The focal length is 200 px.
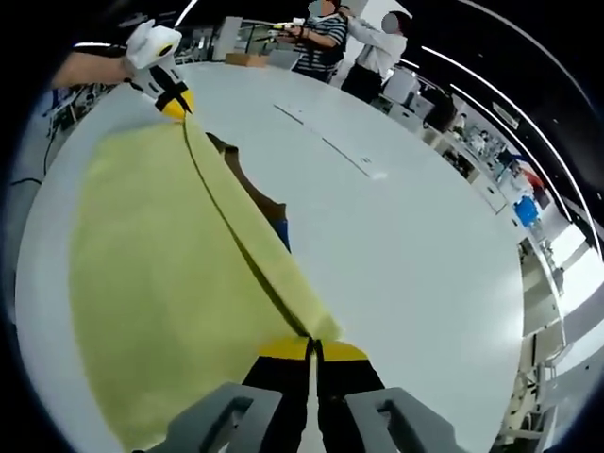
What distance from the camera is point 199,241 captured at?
134 mm

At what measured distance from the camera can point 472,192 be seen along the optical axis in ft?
1.548

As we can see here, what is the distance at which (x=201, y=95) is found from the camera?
0.334 m

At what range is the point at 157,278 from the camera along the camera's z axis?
10.7cm

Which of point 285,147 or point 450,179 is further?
point 450,179

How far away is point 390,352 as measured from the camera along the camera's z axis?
13.0cm

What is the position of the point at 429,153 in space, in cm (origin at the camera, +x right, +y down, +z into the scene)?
(39.4, -29.9, 52.6)

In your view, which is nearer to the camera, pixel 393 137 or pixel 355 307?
pixel 355 307

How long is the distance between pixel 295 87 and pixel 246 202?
665mm

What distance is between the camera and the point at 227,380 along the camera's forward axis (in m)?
0.086

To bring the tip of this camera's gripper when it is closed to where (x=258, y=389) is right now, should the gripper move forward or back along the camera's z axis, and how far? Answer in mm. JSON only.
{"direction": "back", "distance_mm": 72}

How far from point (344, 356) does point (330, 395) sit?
0.029 metres

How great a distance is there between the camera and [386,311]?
15.1 centimetres

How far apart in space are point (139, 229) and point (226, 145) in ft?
0.480

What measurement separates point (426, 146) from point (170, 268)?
778 millimetres

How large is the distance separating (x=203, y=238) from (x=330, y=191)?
5.71 inches

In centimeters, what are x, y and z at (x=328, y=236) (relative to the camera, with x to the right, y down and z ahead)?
(1.7, -0.7, 17.9)

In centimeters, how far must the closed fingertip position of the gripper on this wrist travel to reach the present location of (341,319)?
1.4

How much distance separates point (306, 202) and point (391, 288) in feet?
0.380

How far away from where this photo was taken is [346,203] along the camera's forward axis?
0.216 metres

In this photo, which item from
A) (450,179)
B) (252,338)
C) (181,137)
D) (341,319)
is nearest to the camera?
(252,338)

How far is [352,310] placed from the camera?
144mm

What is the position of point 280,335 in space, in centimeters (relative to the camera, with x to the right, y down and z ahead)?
(-1.8, 5.5, 11.1)

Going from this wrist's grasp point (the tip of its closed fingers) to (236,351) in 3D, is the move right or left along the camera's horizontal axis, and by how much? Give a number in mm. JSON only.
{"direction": "left", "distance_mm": 54}

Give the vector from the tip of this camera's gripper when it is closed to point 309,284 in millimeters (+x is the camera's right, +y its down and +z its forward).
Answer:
(-12, -28, 7)

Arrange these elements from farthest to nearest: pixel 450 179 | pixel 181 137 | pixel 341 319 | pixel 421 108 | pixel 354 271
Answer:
pixel 421 108 → pixel 450 179 → pixel 181 137 → pixel 354 271 → pixel 341 319

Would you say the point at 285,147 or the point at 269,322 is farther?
the point at 285,147
